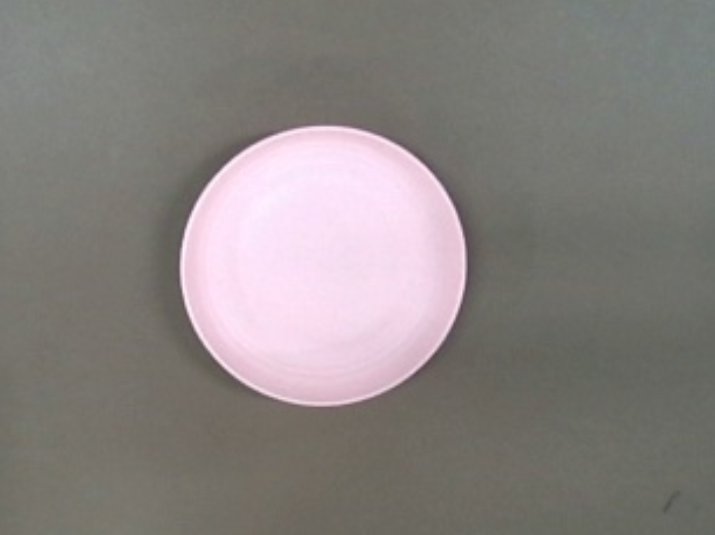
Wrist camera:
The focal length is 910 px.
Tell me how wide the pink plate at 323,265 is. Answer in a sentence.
The breadth of the pink plate at 323,265 is about 8.0 inches.

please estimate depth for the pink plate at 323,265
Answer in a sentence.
From the viewpoint of this photo, the pink plate at 323,265 is 25.8 inches away.

